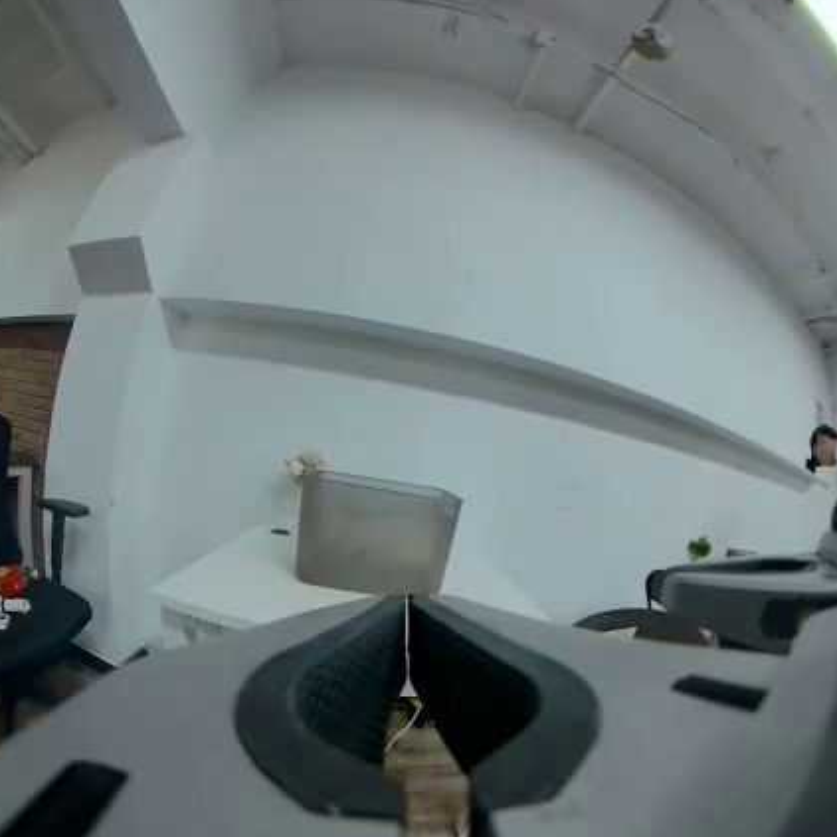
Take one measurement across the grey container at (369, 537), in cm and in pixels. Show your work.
True size ≈ 33.1 cm
Edge pixels: (299, 525), (450, 548)
Size in the image = √((450 − 299)² + (548 − 525)²) = 153 px
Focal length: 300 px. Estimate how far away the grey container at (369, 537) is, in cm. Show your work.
Distance = focal length × true size ÷ size in the image = 300 × 33.1 ÷ 153 = 64.9 cm
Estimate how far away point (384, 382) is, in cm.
104.7
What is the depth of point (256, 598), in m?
0.490
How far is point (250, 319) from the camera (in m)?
0.984
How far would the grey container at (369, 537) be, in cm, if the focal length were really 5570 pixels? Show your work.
Distance = focal length × true size ÷ size in the image = 5570 × 33.1 ÷ 153 = 1205.0 cm
